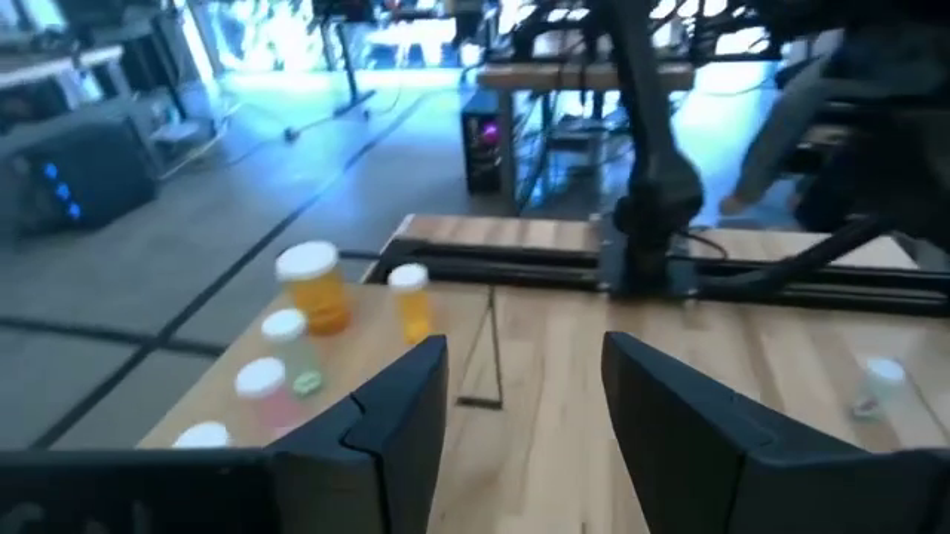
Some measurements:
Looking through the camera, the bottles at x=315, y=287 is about 14.5 inches away.
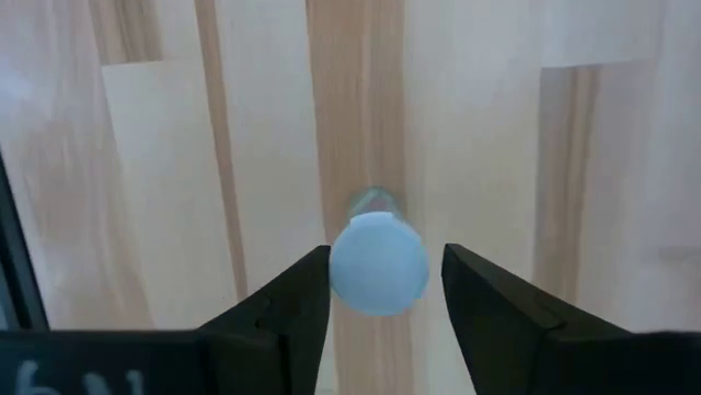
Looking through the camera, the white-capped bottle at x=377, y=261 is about 3.4 inches away.
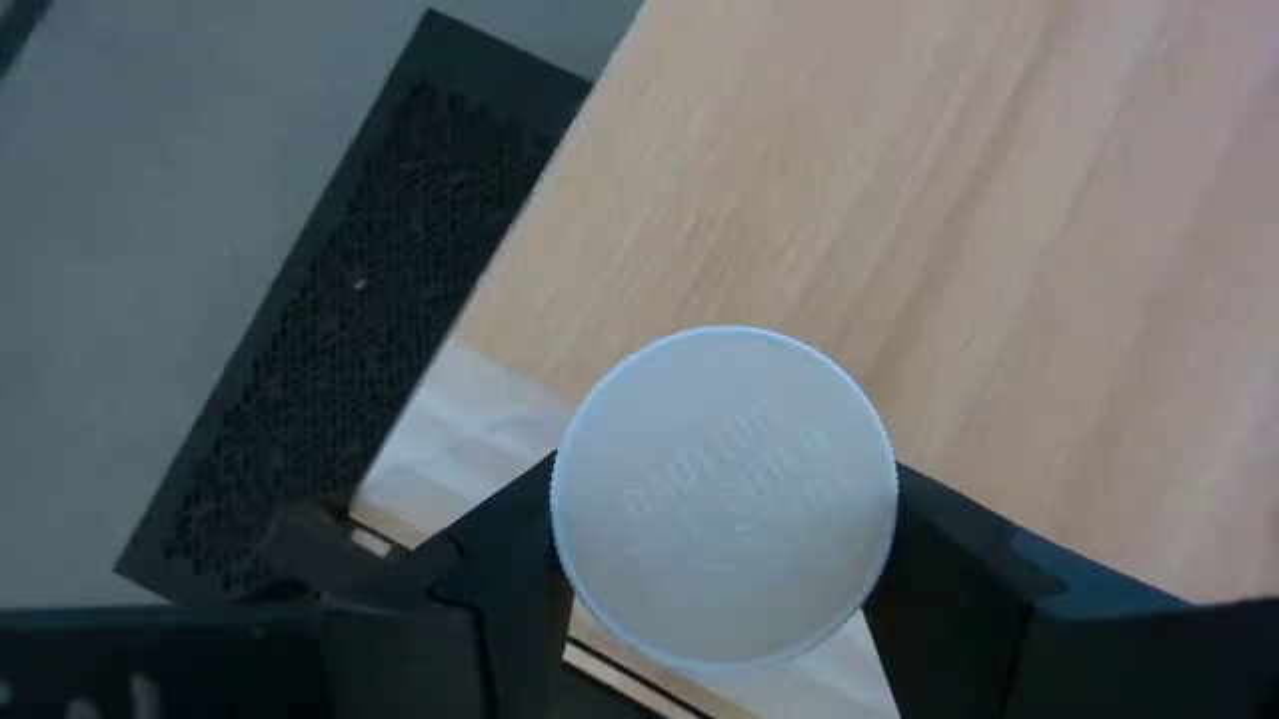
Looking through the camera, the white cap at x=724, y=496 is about 3.2 inches away.
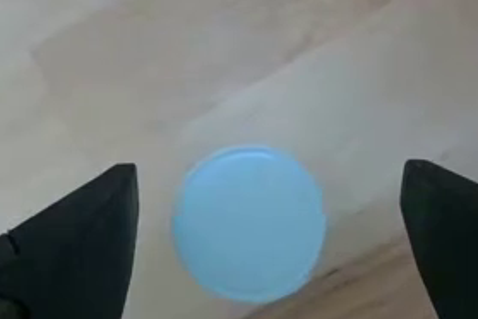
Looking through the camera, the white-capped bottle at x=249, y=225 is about 3.6 inches away.
